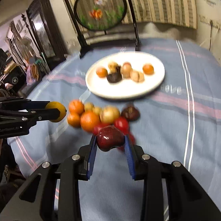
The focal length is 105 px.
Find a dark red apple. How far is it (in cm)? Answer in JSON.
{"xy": [110, 138], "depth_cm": 10.7}
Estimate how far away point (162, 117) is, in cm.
21.2
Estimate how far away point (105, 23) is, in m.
0.406
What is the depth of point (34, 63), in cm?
141.2
